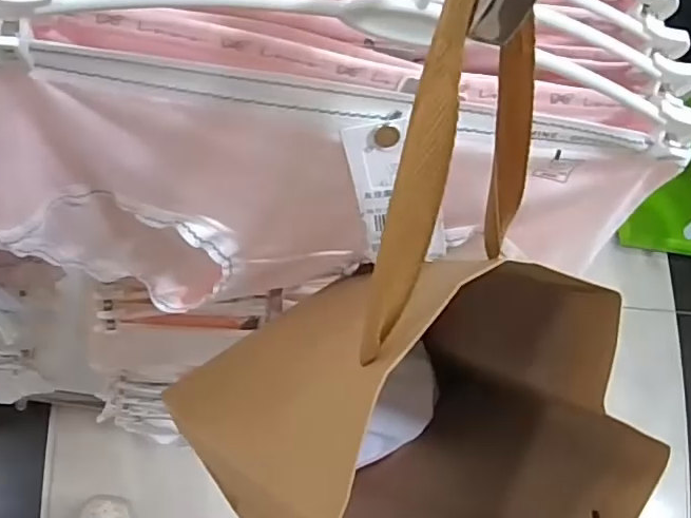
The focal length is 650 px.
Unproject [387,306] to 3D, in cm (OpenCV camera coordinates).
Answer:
(1.3, 1.4, 19.7)

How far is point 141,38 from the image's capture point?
0.679ft

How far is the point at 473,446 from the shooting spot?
1.272 ft

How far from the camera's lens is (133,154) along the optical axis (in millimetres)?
249

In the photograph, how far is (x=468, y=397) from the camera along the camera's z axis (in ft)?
1.404

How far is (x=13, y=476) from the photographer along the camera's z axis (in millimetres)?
1092

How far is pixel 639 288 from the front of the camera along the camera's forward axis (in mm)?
1624

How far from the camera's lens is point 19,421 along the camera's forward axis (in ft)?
3.805

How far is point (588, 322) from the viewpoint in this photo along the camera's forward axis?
0.263 meters

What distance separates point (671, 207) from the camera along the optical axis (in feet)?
5.171
